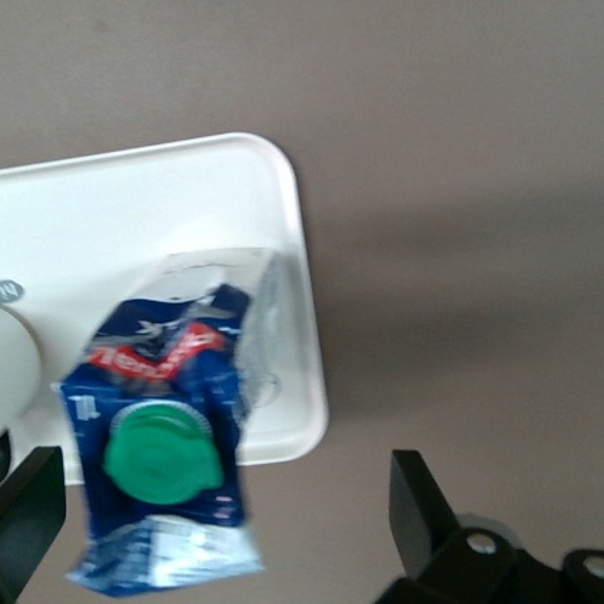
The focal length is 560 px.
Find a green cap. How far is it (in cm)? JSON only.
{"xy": [159, 454], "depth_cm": 17.0}
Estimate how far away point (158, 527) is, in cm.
18.0
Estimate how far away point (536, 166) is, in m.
0.34
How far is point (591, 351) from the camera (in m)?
0.36
